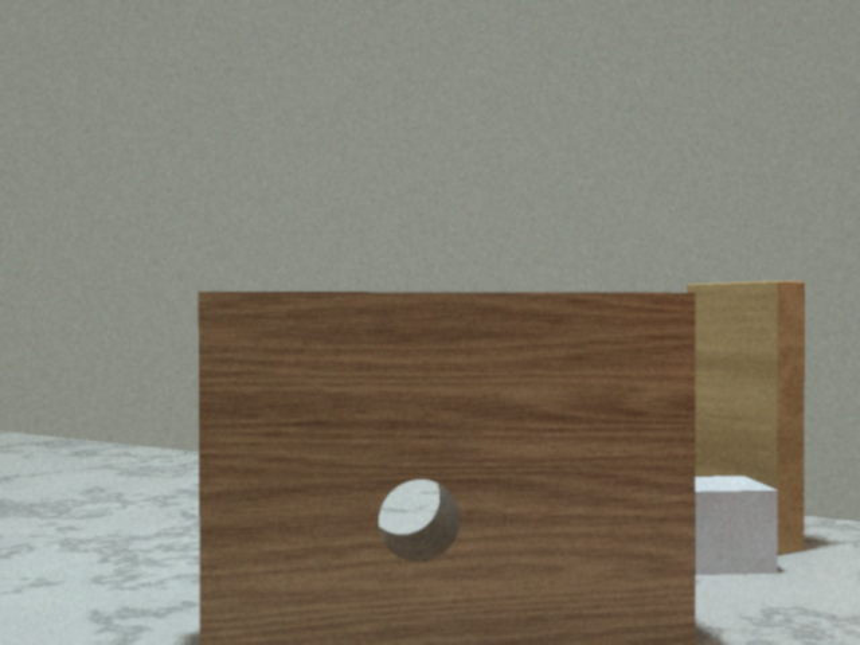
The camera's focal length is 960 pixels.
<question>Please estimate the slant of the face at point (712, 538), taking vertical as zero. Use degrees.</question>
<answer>0</answer>
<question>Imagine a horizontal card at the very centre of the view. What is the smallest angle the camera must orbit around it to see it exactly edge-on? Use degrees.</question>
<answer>1</answer>
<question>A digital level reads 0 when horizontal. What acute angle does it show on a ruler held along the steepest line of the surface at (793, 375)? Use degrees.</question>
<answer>90</answer>
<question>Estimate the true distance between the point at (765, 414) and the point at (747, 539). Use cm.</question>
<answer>7.2</answer>
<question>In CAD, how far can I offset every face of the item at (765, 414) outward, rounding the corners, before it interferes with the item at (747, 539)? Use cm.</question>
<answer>1.0</answer>
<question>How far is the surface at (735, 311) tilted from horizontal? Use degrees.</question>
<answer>90</answer>
